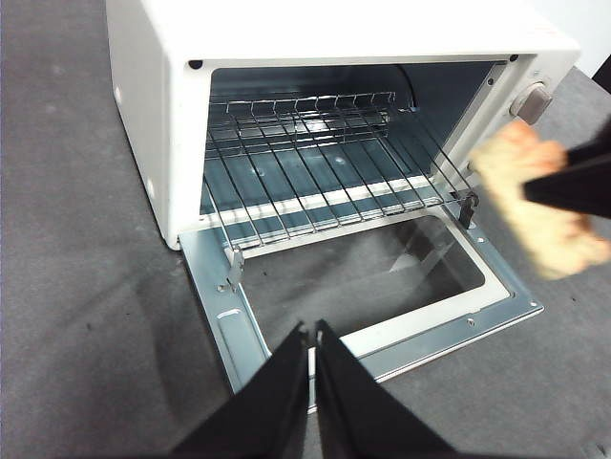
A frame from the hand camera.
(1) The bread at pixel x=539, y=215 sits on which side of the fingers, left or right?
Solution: Right.
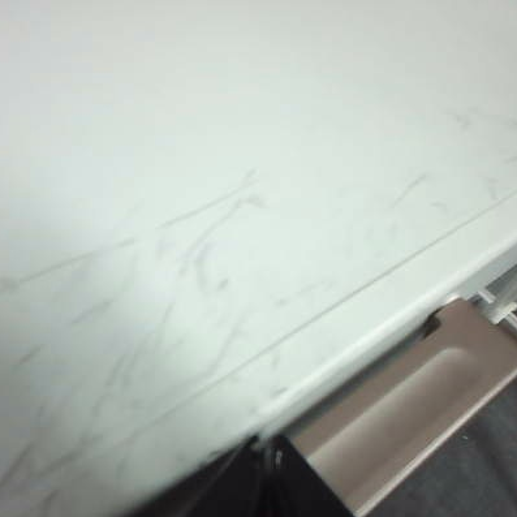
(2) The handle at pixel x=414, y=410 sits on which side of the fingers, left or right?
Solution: Right.
